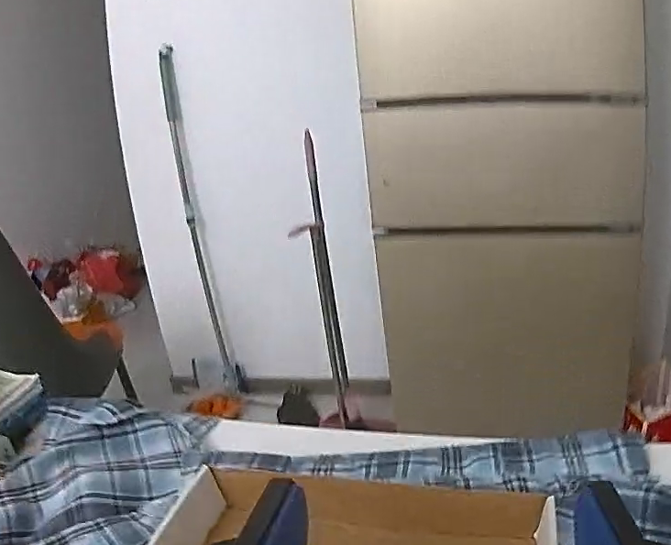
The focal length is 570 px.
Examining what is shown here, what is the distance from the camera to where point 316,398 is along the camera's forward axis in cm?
186.6

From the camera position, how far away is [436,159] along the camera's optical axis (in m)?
1.009

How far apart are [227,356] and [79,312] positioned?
1128mm

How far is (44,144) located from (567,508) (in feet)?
10.733

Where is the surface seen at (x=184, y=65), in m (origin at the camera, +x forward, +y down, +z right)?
(1.599, -0.632, -0.473)

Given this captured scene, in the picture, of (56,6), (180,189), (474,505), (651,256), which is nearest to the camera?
(474,505)

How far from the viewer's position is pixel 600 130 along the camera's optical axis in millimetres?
902

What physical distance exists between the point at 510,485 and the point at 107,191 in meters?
3.473

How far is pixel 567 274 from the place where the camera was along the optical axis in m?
1.011

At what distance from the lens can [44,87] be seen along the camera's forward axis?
2826 mm

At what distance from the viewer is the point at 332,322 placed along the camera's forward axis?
139.5 cm

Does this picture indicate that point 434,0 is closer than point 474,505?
No

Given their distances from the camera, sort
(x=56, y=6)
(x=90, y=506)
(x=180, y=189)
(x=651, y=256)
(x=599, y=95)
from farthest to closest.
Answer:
(x=56, y=6)
(x=180, y=189)
(x=651, y=256)
(x=599, y=95)
(x=90, y=506)

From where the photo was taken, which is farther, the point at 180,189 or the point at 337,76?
the point at 180,189

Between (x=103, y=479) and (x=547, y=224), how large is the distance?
33.97 inches

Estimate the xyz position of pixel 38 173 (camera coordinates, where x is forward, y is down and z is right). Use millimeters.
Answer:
(2868, -599, -1701)

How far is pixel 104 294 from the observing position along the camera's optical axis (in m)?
2.868

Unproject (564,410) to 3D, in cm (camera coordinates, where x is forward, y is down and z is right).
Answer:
(111.5, 29.4, 48.9)

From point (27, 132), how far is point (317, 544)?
10.261 feet

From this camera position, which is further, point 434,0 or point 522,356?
point 522,356

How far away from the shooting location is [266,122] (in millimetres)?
1599

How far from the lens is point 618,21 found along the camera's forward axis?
823mm

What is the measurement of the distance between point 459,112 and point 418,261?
0.300 m
